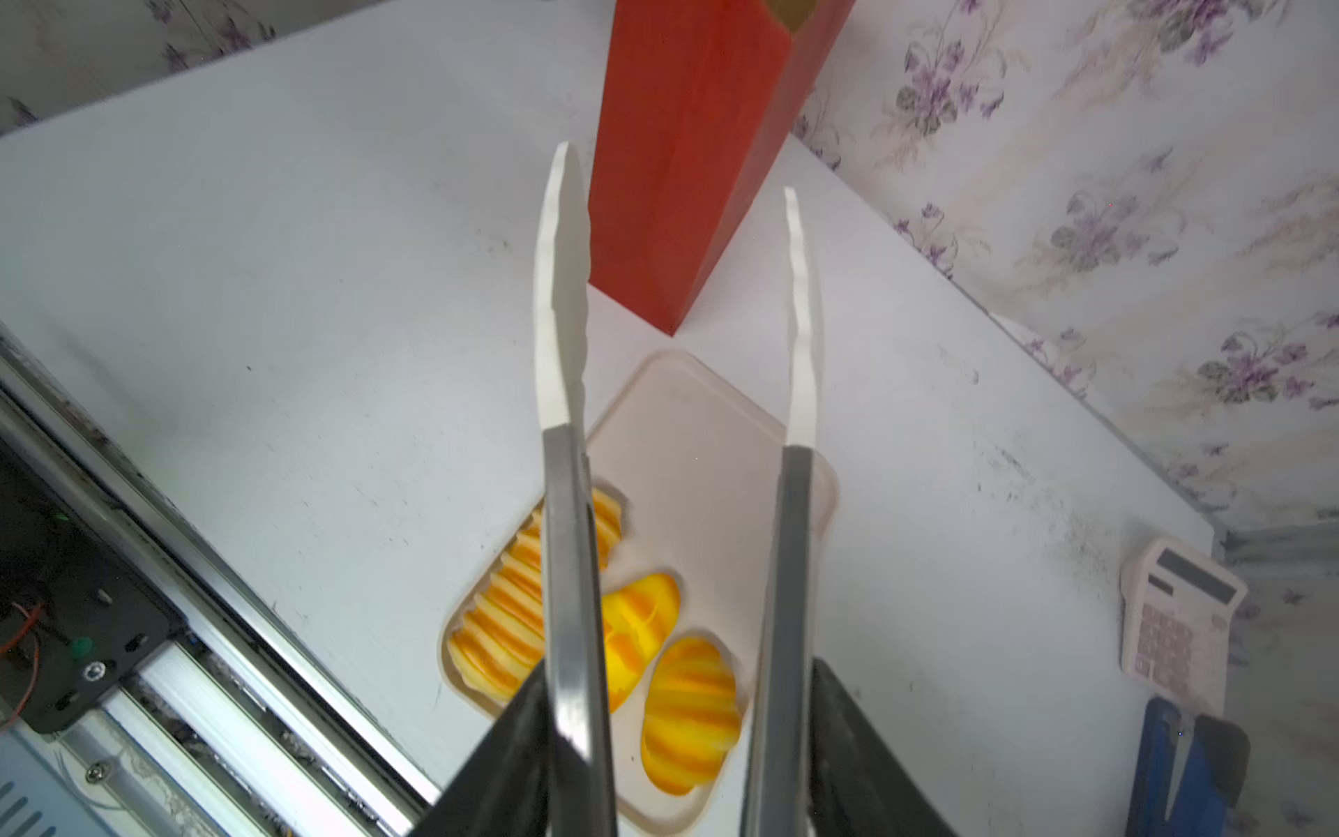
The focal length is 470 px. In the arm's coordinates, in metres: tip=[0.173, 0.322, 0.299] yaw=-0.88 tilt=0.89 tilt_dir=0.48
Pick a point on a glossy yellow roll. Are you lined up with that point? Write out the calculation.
Glossy yellow roll: pixel (690, 727)
Spot straight below the gripper: (576, 644)
Error right in the picture ≈ 0.075 m
Error up in the picture ≈ -0.045 m
Picture right, in the arm's axes = (cos(yaw), sin(yaw)) = (cos(-0.88), sin(-0.88)) = (0.637, -0.771)
Picture up, in the arm's axes = (-sin(yaw), cos(yaw)) = (0.771, 0.637)
Move = error right × picture right + error up × picture up = 0.075 × (0.637, -0.771) + (-0.045) × (0.771, 0.637) = (0.013, -0.086) m
Target = tip + move = (0.173, 0.322) + (0.013, -0.086) = (0.186, 0.236) m
Distance to move = √(0.013² + (-0.086)²) = 0.087 m
Lined up (within 0.02 m)? 0.087 ≥ 0.02, so no
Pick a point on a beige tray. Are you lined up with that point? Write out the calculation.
Beige tray: pixel (685, 443)
Spot straight below the gripper: (576, 644)
Error right in the picture ≈ 0.085 m
Error up in the picture ≈ 0.157 m
Picture right, in the arm's axes = (cos(yaw), sin(yaw)) = (cos(-0.88), sin(-0.88)) = (0.637, -0.771)
Picture up, in the arm's axes = (-sin(yaw), cos(yaw)) = (0.771, 0.637)
Move = error right × picture right + error up × picture up = 0.085 × (0.637, -0.771) + 0.157 × (0.771, 0.637) = (0.175, 0.034) m
Target = tip + move = (0.173, 0.322) + (0.175, 0.034) = (0.348, 0.356) m
Distance to move = √(0.175² + 0.034²) = 0.178 m
Lined up (within 0.02 m)? 0.178 ≥ 0.02, so no
